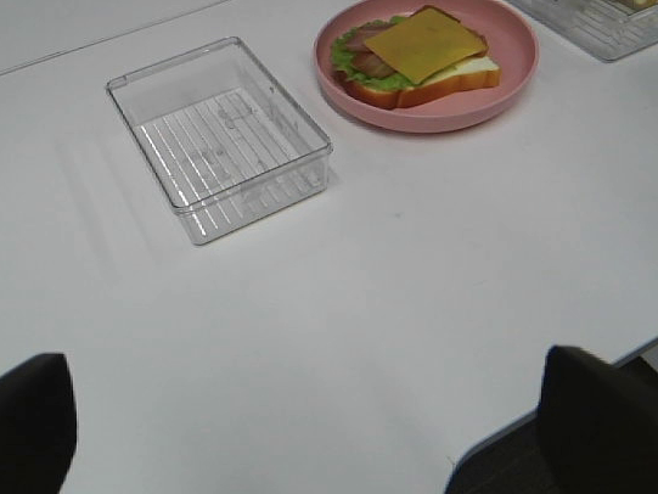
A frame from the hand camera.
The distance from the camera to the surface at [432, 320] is 16.3 inches.
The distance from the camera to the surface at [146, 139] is 21.8 inches.
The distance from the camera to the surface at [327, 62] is 23.0 inches.
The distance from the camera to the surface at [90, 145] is 21.7 inches.
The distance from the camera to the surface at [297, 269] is 17.7 inches.
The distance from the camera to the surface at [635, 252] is 17.5 inches.
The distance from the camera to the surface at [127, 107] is 21.8 inches.
